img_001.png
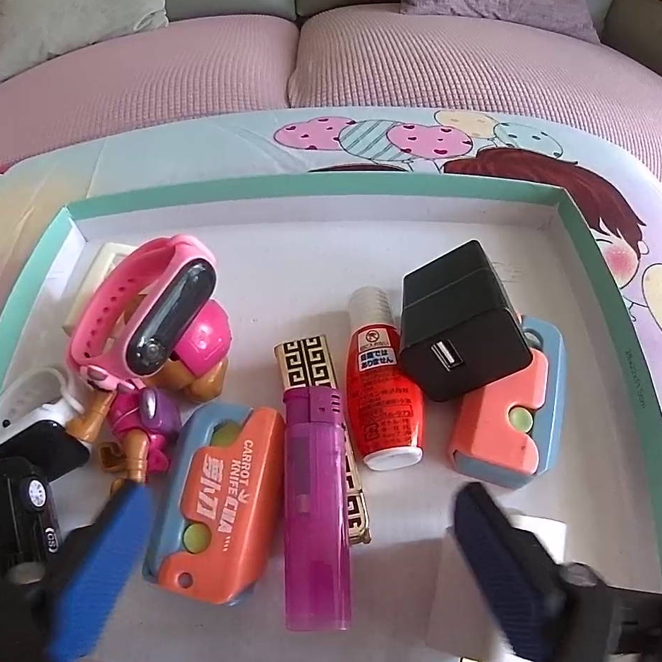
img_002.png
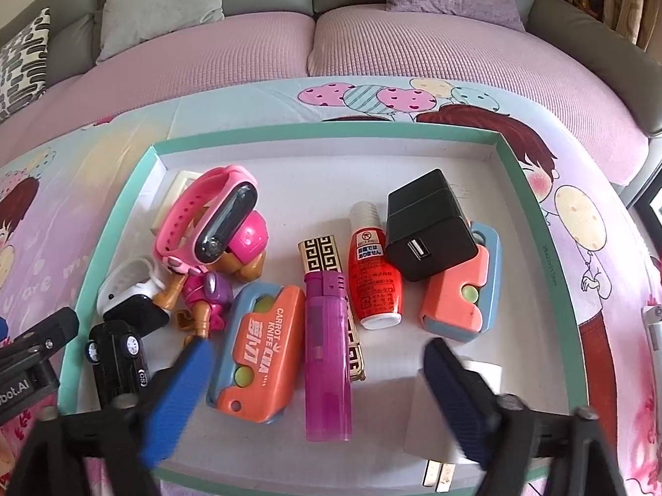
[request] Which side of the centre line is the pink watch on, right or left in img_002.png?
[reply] left
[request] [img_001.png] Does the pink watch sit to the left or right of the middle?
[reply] left
